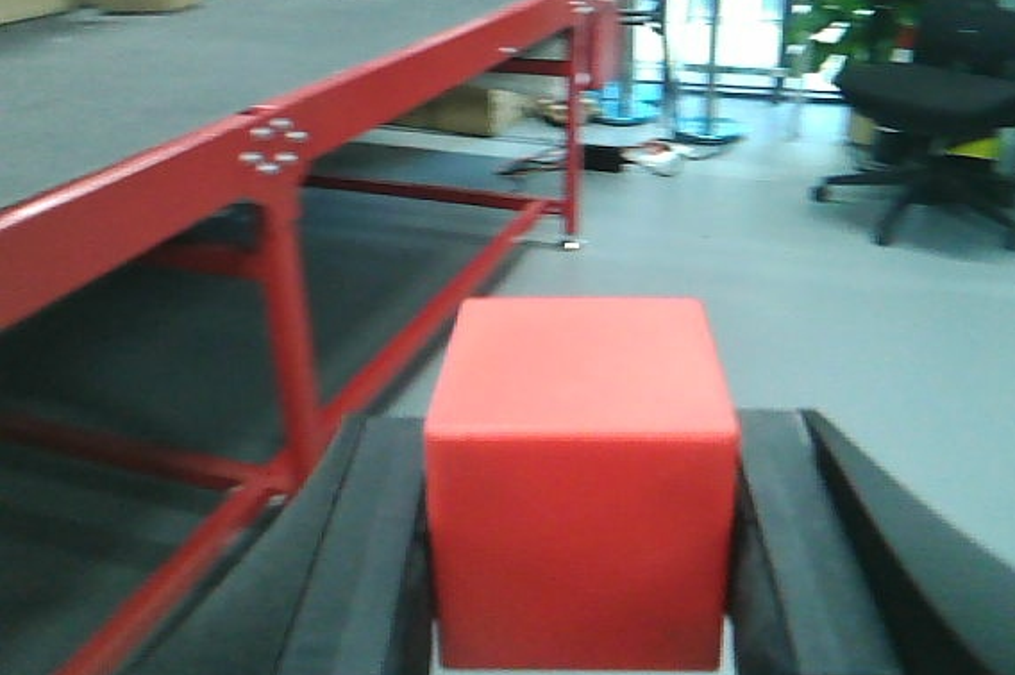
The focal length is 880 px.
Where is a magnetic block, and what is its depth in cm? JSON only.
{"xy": [583, 434], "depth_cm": 8.9}
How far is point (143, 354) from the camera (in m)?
2.048
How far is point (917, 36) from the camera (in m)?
2.875
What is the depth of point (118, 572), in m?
1.411
